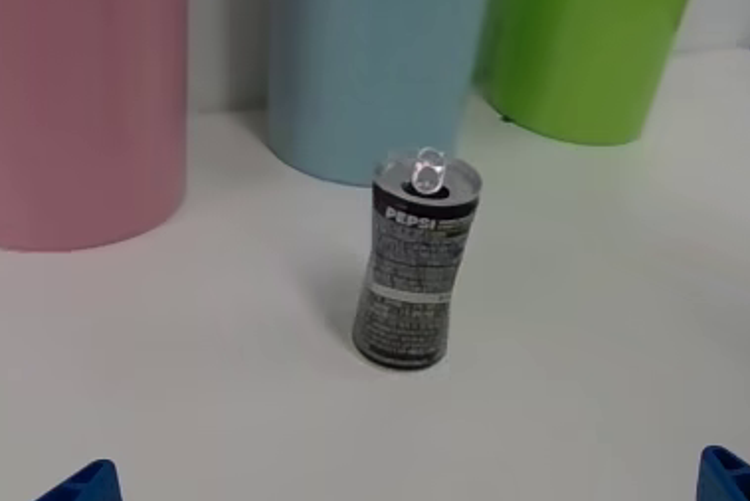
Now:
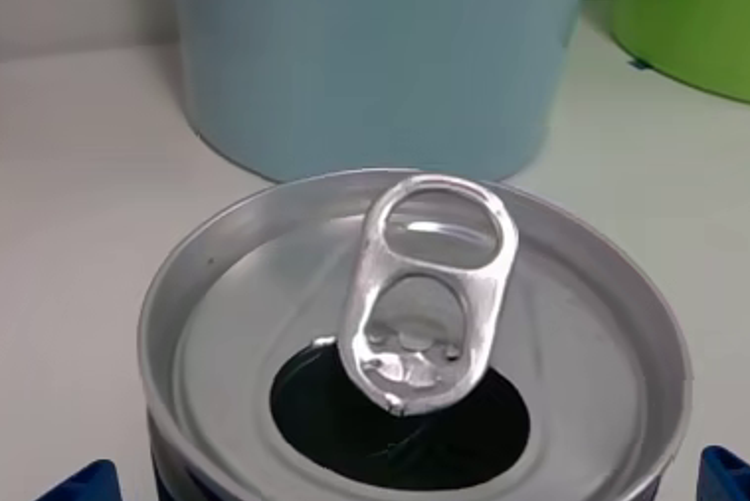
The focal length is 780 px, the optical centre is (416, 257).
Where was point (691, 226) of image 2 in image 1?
[525, 197]
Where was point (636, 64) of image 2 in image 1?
[503, 119]
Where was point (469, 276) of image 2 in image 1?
[436, 167]
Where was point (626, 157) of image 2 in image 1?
[496, 167]
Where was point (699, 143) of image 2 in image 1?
[534, 160]
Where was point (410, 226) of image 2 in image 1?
[422, 159]
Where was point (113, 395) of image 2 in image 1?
[281, 255]
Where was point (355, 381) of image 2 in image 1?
[415, 185]
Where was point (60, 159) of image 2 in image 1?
[216, 167]
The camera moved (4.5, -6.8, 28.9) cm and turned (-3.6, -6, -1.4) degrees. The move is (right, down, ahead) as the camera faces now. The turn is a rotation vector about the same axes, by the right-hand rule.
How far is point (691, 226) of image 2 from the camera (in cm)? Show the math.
In image 1: (525, 197)
Lens distortion: small
With the camera's turn undone = (525, 197) rotated by (3.6, 6, 1.4) degrees = (613, 149)
Parallax in x = 613 - 691 = -78 px
Pixels from centre = 613 - 416 = 197 px
Depth = (focal length * move right - pixels from centre * move ahead) / parallax = (780 * 4.5 - 197 * 28.9) / (-78) = (3510 - 5693.3) / (-78) = -2183.3 / (-78) = 28.0 cm
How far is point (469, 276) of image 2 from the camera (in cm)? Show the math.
In image 1: (436, 167)
Lens distortion: small
With the camera's turn undone = (436, 167) rotated by (3.6, 6, 1.4) degrees = (522, 117)
Parallax in y = 117 - 276 = -159 px
Pixels from centre = 117 - 257 = -140 px
Depth = (focal length * move down - pixels from centre * move ahead) / parallax = (780 * (-6.8) - (-140) * 28.9) / (-159) = (-5304 - (-4046)) / (-159) = -1258 / (-159) = 7.9 cm
